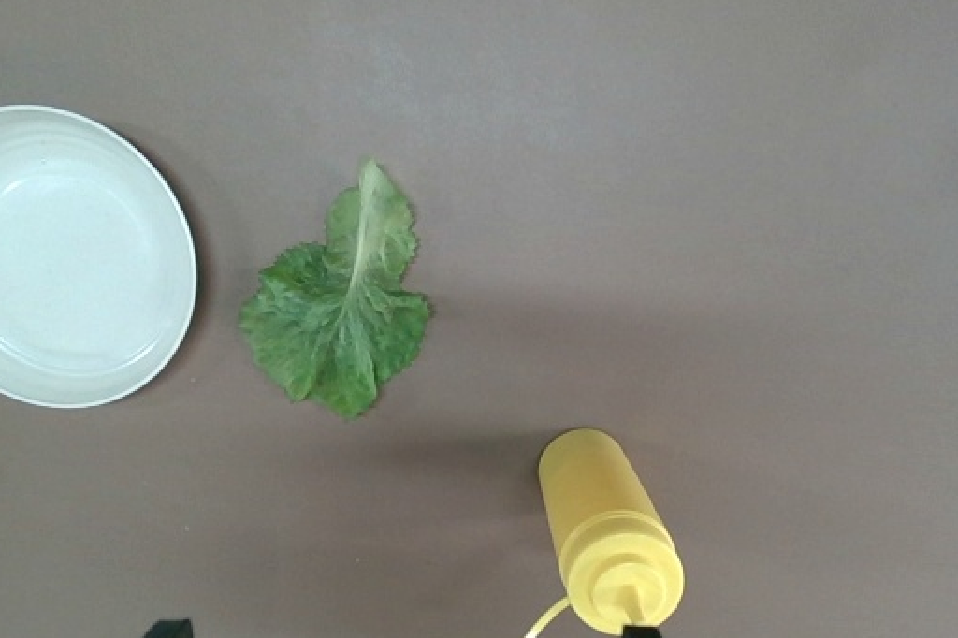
**Let's figure out how wide the leaf is. Answer in centimetres.**
14.4cm

**What depth does the camera see the yellow squeeze bottle at x=618, y=562 at? Answer in centimetres.**
36.7cm

**What depth does the camera see the leaf at? Answer in centimetres.**
50.5cm

